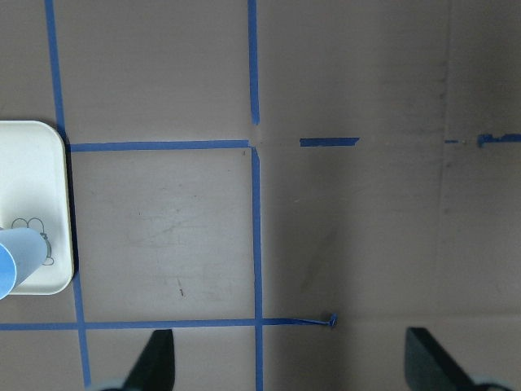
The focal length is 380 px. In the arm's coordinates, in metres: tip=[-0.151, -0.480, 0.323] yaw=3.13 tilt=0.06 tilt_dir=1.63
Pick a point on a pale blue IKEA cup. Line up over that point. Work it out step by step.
Pale blue IKEA cup: pixel (22, 246)
Spot straight below the gripper: (271, 200)
Gap right in the picture ≈ -0.289 m
Gap up in the picture ≈ -0.040 m
Picture right, in the arm's axes = (cos(yaw), sin(yaw)) = (cos(3.13), sin(3.13)) = (-1.000, 0.012)
Picture up, in the arm's axes = (-sin(yaw), cos(yaw)) = (-0.012, -1.000)
Move = gap right · picture right + gap up · picture up = -0.289 · (-1.000, 0.012) + (-0.040) · (-0.012, -1.000) = (0.289, 0.037) m
Target = tip + move = (-0.151, -0.480) + (0.289, 0.037) = (0.138, -0.443) m
Length of the move = √(0.289² + 0.037²) = 0.291 m
Already lined up (within 0.02 m)? 0.291 ≥ 0.02, so no
